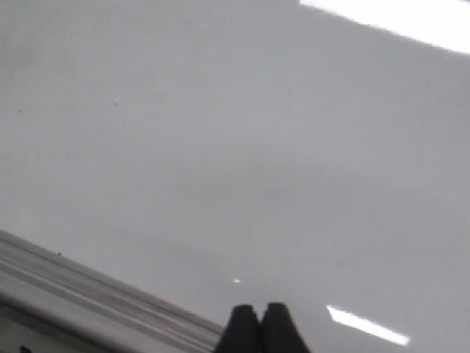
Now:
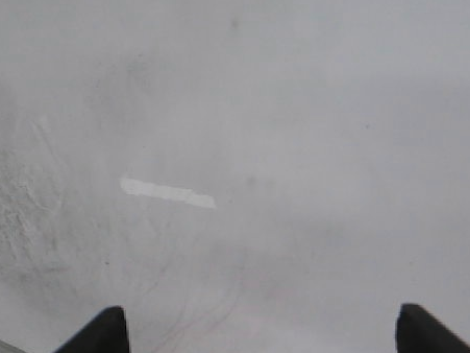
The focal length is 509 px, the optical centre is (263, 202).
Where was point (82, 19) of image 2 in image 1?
out of view
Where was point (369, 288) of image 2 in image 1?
[204, 0]
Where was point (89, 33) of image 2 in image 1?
out of view
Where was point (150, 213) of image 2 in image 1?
out of view
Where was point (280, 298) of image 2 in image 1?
[81, 2]
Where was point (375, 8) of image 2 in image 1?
out of view
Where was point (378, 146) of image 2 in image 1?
out of view
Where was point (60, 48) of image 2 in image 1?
out of view
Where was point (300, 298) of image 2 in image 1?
[109, 4]
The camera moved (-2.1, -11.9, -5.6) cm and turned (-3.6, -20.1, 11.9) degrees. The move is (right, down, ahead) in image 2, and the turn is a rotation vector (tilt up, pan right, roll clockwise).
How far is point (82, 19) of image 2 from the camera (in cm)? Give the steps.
Match in image 1: out of view, so can't triangulate
Depth by eye ≈ 29.5 cm
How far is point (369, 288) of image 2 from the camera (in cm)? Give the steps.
Match in image 1: (204, 0)
Lens distortion: small
Corrected for the turn = (204, 0) rotated by (3.6, 20.1, -11.9) degrees = (339, -41)
Shift in y = -41 - 288 = -329 px
Pixels from centre = -41 - 202 = -243 px
Depth = (focal length * move down - pixels from centre * move ahead) / shift = (509 * (-11.9) - (-243) * (-5.6)) / (-329) = (-6057.1 - 1360.8) / (-329) = -7417.9 / (-329) = 22.5 cm
